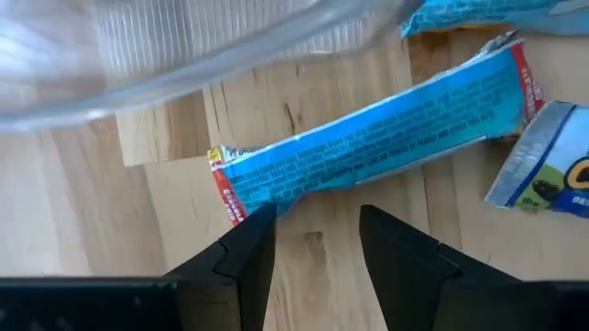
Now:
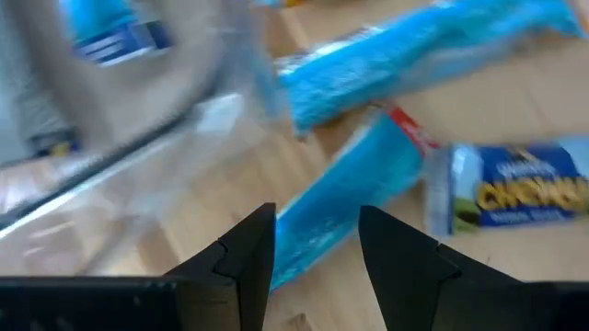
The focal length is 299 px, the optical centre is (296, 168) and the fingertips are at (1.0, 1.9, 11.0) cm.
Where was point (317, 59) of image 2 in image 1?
out of view
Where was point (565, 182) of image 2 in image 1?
out of view
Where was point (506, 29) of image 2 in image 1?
out of view
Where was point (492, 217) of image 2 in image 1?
[575, 198]
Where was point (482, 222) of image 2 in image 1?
[559, 200]
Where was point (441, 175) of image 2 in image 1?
[541, 136]
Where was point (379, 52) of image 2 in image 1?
out of view
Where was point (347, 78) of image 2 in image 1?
out of view
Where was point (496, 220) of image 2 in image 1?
[578, 202]
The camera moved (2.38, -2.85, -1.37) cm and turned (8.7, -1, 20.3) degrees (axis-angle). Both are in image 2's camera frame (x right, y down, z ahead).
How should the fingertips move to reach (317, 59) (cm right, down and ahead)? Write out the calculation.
In image 1: out of view, so can't triangulate
Depth ~ 12.3 cm
Right of the camera = (x - centre x) * depth / focal length = (317 - 296) * 12.3 / 299 = 0.9 cm
Down from the camera = (y - centre y) * depth / focal length = (59 - 168) * 12.3 / 299 = -4.5 cm
Offset = (right, down, depth) - fingertips = (0.9, -4.5, 12.3) - (1.0, 1.9, 11.0) = (-0.1, -6.4, 1.3) cm
Is that point where the fingertips would close? no
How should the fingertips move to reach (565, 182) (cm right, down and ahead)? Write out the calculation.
In image 1: out of view, so can't triangulate
Depth ~ 10.7 cm
Right of the camera ~ 9.8 cm
Down from the camera ~ 0.5 cm
Offset = (right, down, depth) - fingertips = (9.8, 0.5, 10.7) - (1.0, 1.9, 11.0) = (8.8, -1.4, -0.3) cm
Is that point where the fingertips would close? no
